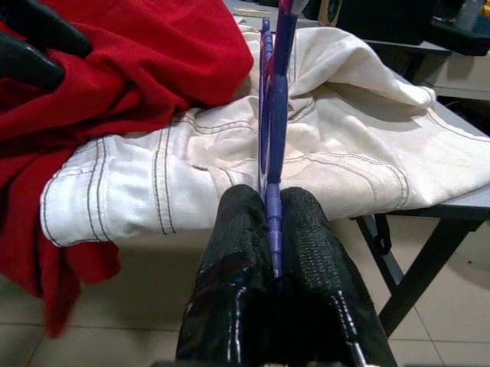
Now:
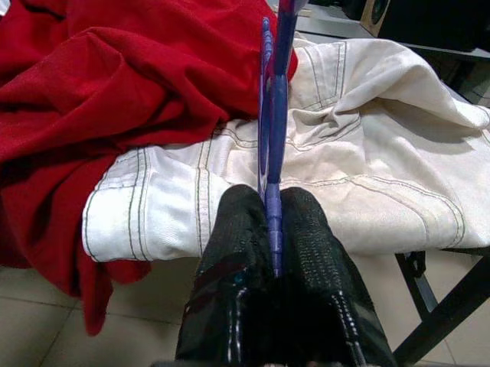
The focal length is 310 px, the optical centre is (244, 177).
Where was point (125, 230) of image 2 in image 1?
[85, 211]
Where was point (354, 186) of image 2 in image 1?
[309, 162]
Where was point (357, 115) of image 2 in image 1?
[310, 98]
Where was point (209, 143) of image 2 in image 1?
[168, 130]
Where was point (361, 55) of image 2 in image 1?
[310, 43]
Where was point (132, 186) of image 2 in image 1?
[91, 172]
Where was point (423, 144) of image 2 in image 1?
[373, 122]
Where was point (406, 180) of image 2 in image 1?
[357, 153]
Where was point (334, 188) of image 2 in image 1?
[291, 165]
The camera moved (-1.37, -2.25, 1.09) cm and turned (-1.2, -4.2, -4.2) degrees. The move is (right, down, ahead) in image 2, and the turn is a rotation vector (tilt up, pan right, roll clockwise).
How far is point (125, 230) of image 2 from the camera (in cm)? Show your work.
In image 1: (85, 211)
Lens distortion: small
Without the rotation = (85, 211) rotated by (1.2, 4.2, 4.2) degrees = (111, 193)
Disparity in y = 193 - 230 = -37 px
Pixels from centre = 193 - 177 = 16 px
Depth = (focal length * move down - pixels from centre * move ahead) / disparity = (310 * (-2.25) - 16 * 1.09) / (-37) = (-697.5 - 17.44) / (-37) = -714.94 / (-37) = 19.3 cm
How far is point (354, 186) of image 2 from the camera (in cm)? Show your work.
In image 1: (309, 162)
Lens distortion: small
Without the rotation = (309, 162) rotated by (1.2, 4.2, 4.2) degrees = (334, 161)
Disparity in y = 161 - 186 = -25 px
Pixels from centre = 161 - 177 = -16 px
Depth = (focal length * move down - pixels from centre * move ahead) / disparity = (310 * (-2.25) - (-16) * 1.09) / (-25) = (-697.5 - (-17.44)) / (-25) = -680.06 / (-25) = 27.2 cm
